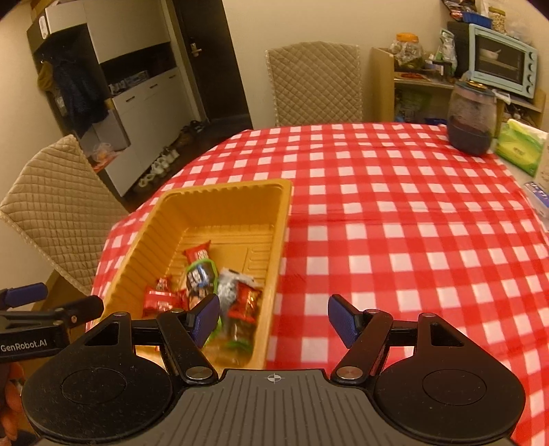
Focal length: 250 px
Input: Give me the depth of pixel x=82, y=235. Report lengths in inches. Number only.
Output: 29.2
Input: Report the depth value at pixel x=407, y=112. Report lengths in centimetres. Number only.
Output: 113.9
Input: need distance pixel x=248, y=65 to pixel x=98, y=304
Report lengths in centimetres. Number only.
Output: 143.7
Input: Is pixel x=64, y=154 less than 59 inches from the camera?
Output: Yes
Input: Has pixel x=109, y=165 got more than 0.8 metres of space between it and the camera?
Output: Yes
